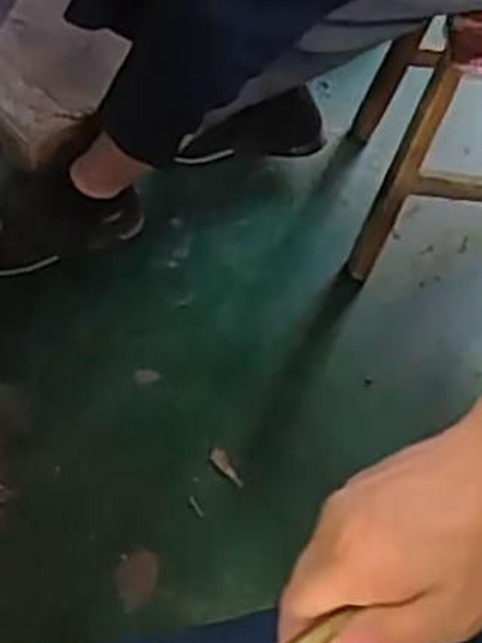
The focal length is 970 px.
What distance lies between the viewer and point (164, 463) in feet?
3.668

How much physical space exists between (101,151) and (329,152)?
0.391m

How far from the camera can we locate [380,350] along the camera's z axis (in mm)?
1214

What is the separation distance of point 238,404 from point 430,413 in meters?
0.233

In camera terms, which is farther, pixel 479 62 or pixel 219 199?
pixel 219 199

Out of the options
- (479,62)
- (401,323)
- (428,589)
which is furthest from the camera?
(401,323)

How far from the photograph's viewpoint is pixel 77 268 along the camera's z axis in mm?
1286

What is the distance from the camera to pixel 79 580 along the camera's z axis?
1.039 meters

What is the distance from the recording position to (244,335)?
1.257m

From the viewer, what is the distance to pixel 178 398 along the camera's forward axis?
46.21 inches

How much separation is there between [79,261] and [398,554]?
0.962 m

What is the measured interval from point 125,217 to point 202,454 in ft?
1.223

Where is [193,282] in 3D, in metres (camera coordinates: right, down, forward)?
(-0.063, -0.053, 1.286)

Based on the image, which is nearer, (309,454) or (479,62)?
(479,62)

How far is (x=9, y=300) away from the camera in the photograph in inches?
49.17

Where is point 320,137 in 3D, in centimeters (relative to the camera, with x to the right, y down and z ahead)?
(11.7, -27.3, 142.0)

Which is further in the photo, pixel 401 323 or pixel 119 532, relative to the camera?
pixel 401 323

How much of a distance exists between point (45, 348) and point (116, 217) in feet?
0.681

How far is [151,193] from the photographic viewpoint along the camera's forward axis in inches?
53.66

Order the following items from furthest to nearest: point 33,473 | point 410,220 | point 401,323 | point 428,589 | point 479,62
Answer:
point 410,220 → point 401,323 → point 33,473 → point 479,62 → point 428,589

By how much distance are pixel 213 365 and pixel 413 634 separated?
84.6cm

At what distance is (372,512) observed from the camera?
1.295ft

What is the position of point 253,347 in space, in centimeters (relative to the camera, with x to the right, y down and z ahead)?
(1.6, 3.2, 124.7)
